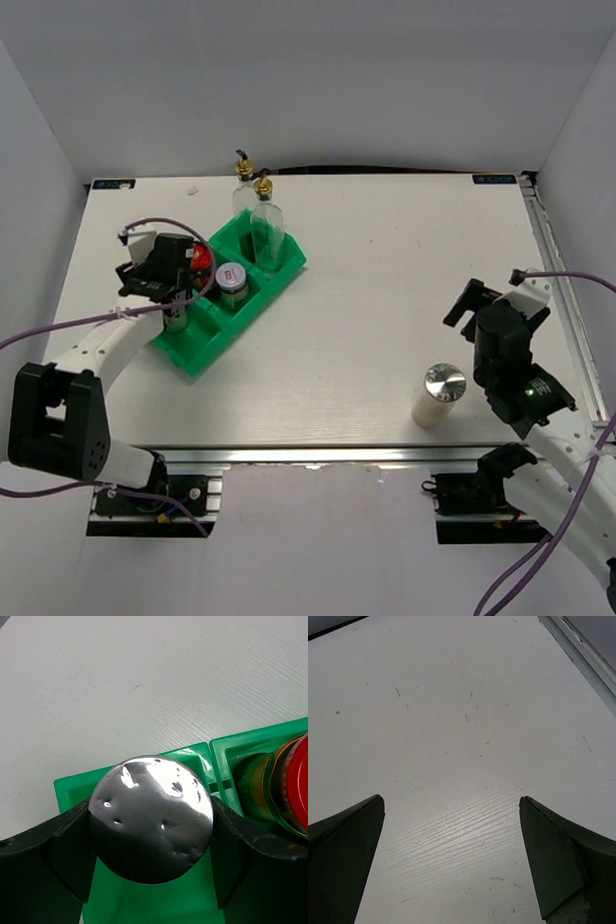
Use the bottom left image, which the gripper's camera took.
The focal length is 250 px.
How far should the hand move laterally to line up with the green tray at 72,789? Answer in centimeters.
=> For the green tray at 72,789: 6.3 cm left.
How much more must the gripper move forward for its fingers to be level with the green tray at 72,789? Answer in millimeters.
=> Around 27 mm to go.
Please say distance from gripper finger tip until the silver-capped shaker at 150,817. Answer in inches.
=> Close to 1.5 in.
